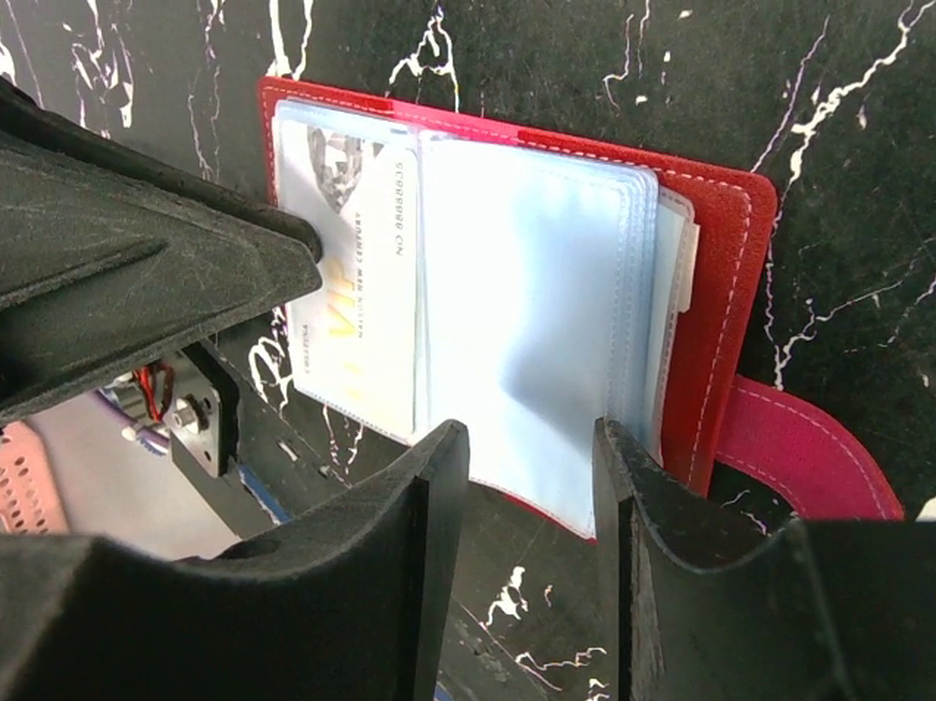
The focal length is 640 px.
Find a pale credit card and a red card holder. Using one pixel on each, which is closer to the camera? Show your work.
Pale credit card: pixel (348, 184), depth ≈ 17.4 cm
Red card holder: pixel (729, 194), depth ≈ 11.8 cm
Compare the depths: 11.8 < 17.4
Closer to the camera: red card holder
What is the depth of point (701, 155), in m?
0.121
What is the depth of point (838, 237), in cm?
11.2
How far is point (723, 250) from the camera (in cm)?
12.1
